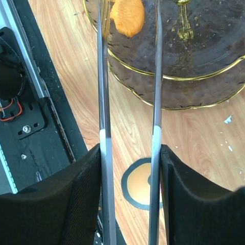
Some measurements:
Question: whats the distance gripper tips -> the orange pastry at <127, 17>
A: 3cm B: 8cm C: 4cm D: 14cm
Answer: D

